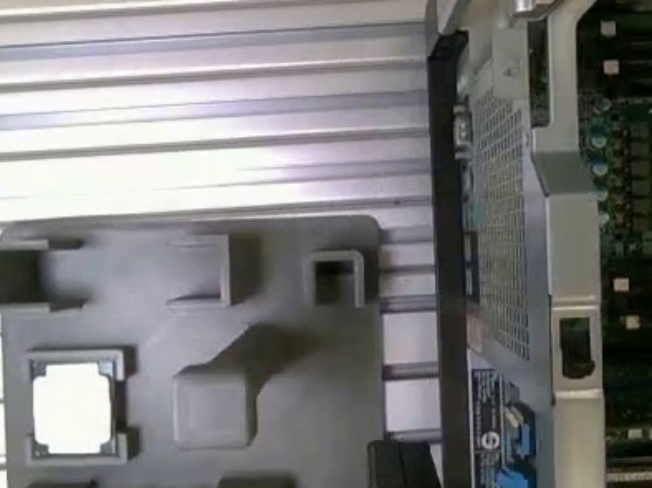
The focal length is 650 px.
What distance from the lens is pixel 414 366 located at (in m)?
0.372

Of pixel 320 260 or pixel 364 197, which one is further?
pixel 364 197

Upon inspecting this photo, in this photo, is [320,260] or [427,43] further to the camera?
[427,43]

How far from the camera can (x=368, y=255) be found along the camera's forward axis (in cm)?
36.8

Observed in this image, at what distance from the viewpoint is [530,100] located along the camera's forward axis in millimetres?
220

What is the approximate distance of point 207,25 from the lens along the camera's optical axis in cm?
37.7

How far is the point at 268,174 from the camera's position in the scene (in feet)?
1.229

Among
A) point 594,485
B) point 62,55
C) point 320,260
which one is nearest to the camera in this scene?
point 594,485

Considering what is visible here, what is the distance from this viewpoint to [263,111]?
1.230 ft

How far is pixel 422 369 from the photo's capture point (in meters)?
0.371

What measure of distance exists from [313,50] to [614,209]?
0.625 feet

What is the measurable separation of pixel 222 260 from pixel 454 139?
0.451 feet

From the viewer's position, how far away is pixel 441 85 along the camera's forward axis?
1.160 ft

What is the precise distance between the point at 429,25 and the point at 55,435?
0.301m

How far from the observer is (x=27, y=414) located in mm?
369

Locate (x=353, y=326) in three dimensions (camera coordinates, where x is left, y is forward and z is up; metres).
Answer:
(-0.016, 0.369, -0.047)

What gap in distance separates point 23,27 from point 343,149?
19.7 cm

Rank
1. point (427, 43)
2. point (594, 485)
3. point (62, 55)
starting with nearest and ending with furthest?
1. point (594, 485)
2. point (427, 43)
3. point (62, 55)

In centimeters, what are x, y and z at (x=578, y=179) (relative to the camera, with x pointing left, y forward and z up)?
(-8.1, 20.7, 2.1)

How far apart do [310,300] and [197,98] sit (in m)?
0.138

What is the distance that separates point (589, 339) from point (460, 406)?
162 millimetres

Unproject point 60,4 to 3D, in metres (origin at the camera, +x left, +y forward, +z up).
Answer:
(0.152, 0.381, 0.138)

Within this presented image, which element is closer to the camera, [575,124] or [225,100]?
[575,124]
